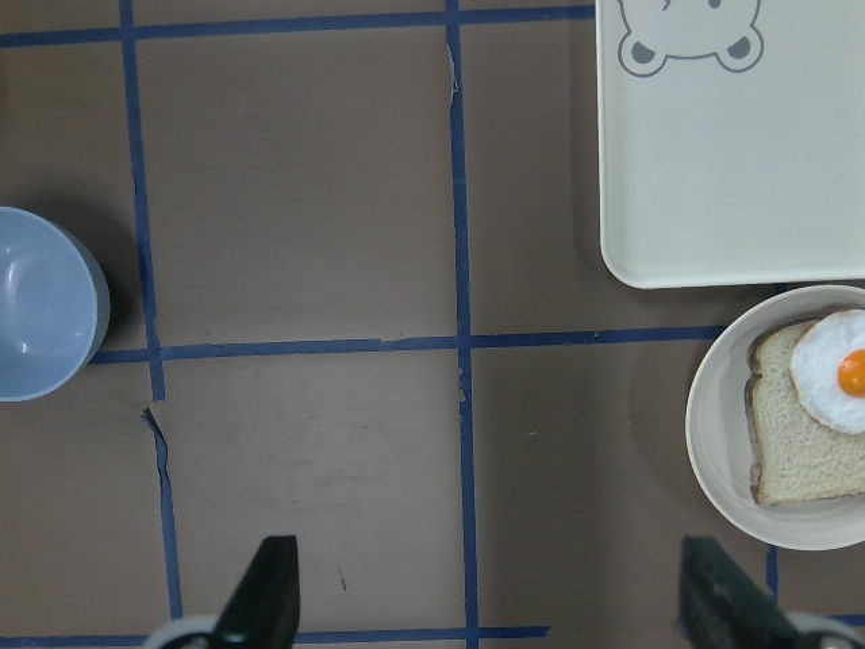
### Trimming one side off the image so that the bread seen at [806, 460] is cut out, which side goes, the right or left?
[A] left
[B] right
[B] right

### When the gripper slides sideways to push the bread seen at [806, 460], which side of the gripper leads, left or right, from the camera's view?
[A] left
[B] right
[B] right

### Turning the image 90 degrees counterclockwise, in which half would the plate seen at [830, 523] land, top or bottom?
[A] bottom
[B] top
[B] top

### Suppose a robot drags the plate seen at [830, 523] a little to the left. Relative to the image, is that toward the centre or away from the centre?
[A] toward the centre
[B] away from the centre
[A] toward the centre

